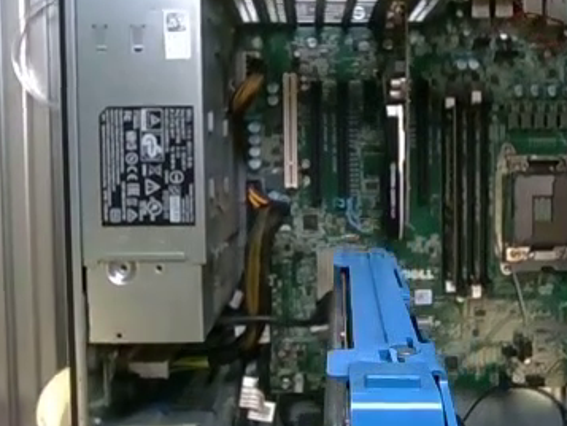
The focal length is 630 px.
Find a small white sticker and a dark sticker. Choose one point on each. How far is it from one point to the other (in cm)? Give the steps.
Small white sticker: at (177, 21), depth ~ 33.1 cm
Dark sticker: at (148, 142), depth ~ 33.4 cm
Offset in the image plane ~ 6.6 cm
Depth offset = 33.4 - 33.1 = 0.3 cm
Distance = sqrt(offset in the image plane**2 + depth offset**2) = sqrt(6.6**2 + 0.3**2) = 6.6 cm
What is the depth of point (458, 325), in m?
0.497
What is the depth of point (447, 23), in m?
0.483
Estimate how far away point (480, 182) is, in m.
0.486
